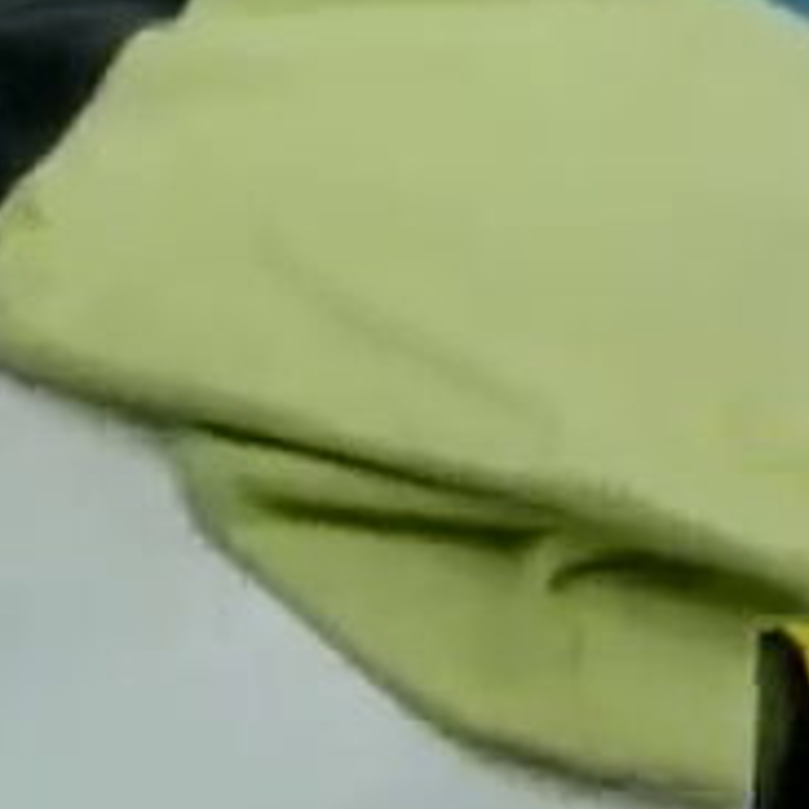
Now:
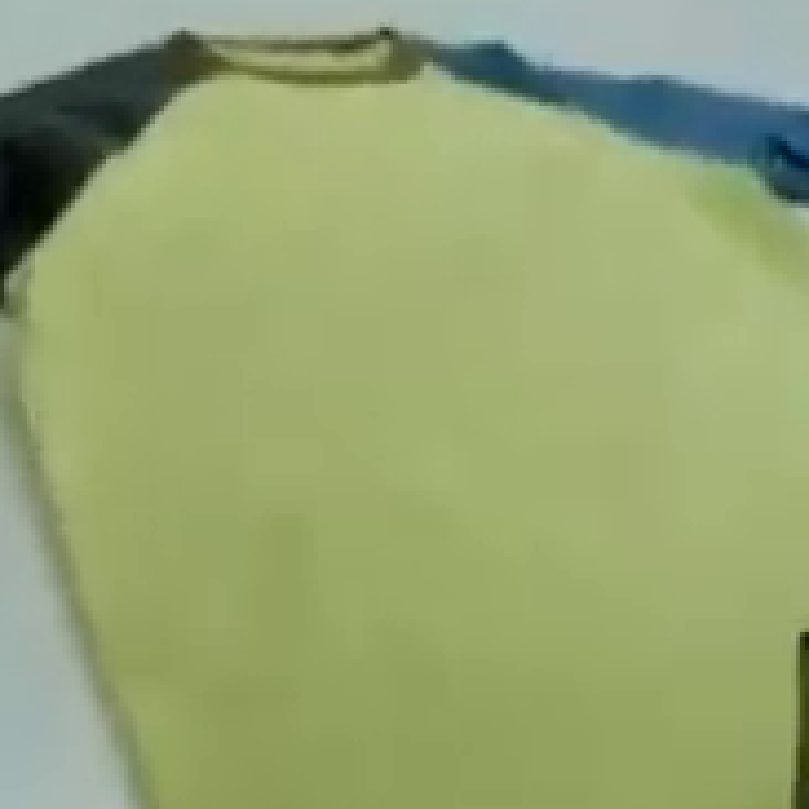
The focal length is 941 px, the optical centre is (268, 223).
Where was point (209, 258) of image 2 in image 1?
[330, 341]
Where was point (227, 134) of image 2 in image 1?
[322, 96]
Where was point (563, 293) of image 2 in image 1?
out of view
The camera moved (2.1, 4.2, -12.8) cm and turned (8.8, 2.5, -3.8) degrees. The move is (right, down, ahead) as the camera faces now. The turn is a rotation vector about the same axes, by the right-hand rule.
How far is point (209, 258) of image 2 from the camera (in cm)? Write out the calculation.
Same point in image 1: (330, 341)
Lens distortion: small
Corrected for the turn = (330, 341) rotated by (-8.8, -2.5, 3.8) degrees = (277, 494)
Shift in y = 494 - 258 = 236 px
Pixels from centre = 494 - 223 = 271 px
Depth = (focal length × move down - pixels from centre × move ahead) / shift = (941 × 4.2 - 271 × (-12.8)) / 236 = (3952.2 - (-3468.8)) / 236 = 7421 / 236 = 31.4 cm
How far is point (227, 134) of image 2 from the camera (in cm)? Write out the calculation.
Same point in image 1: (322, 96)
Lens distortion: small
Corrected for the turn = (322, 96) rotated by (-8.8, -2.5, 3.8) degrees = (284, 244)
Shift in y = 244 - 134 = 110 px
Pixels from centre = 244 - 223 = 21 px
Depth = (focal length × move down - pixels from centre × move ahead) / shift = (941 × 4.2 - 21 × (-12.8)) / 110 = (3952.2 - (-268.8)) / 110 = 4221 / 110 = 38.4 cm
